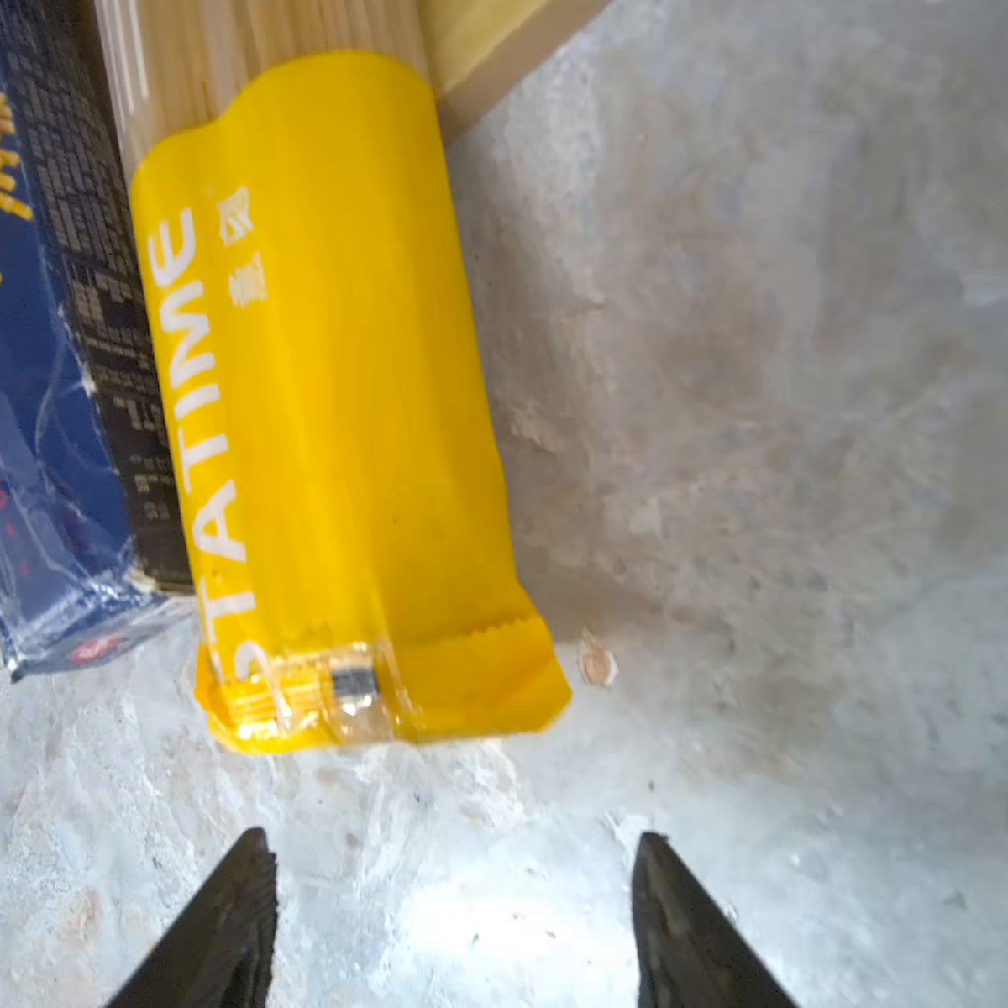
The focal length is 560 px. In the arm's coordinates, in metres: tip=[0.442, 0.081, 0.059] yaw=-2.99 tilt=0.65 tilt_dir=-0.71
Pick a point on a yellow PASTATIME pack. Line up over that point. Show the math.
Yellow PASTATIME pack: at (333, 391)
Spot straight below the gripper: (552, 766)
Error right in the picture: about -0.029 m
Error up in the picture: about 0.076 m
Picture right, in the arm's axes = (cos(yaw), sin(yaw)) = (cos(-2.99), sin(-2.99)) = (-0.989, -0.151)
Picture up, in the arm's axes = (-sin(yaw), cos(yaw)) = (0.151, -0.989)
Move = error right * picture right + error up * picture up = -0.029 * (-0.989, -0.151) + 0.076 * (0.151, -0.989) = (0.040, -0.071) m
New position = tip + move = (0.442, 0.081) + (0.040, -0.071) = (0.482, 0.010) m
Distance to move = sqrt(0.040^2 + (-0.071)^2) = 0.081 m
Lined up before the move (within 0.02 m)? 0.081 >= 0.02, so no
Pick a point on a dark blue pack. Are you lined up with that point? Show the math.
Dark blue pack: at (18, 349)
Spot straight below the gripper: (552, 766)
Error right in the picture: about -0.116 m
Error up in the picture: about 0.093 m
Picture right, in the arm's axes = (cos(yaw), sin(yaw)) = (cos(-2.99), sin(-2.99)) = (-0.989, -0.151)
Picture up, in the arm's axes = (-sin(yaw), cos(yaw)) = (0.151, -0.989)
Move = error right * picture right + error up * picture up = -0.116 * (-0.989, -0.151) + 0.093 * (0.151, -0.989) = (0.129, -0.074) m
New position = tip + move = (0.442, 0.081) + (0.129, -0.074) = (0.571, 0.007) m
Distance to move = sqrt(0.129^2 + (-0.074)^2) = 0.149 m
Lined up (within 0.02 m)? 0.149 >= 0.02, so no
